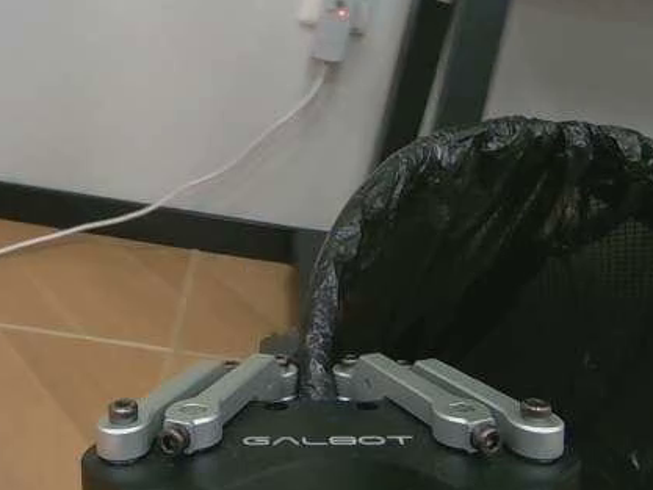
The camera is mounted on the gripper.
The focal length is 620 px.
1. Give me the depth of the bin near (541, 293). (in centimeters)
27.5 cm
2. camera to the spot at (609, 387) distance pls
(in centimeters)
27.5 cm
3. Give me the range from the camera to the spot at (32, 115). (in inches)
32.1 in
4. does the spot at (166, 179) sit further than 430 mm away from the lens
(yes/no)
yes
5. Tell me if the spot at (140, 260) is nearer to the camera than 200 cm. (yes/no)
yes
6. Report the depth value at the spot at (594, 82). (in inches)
32.9 in
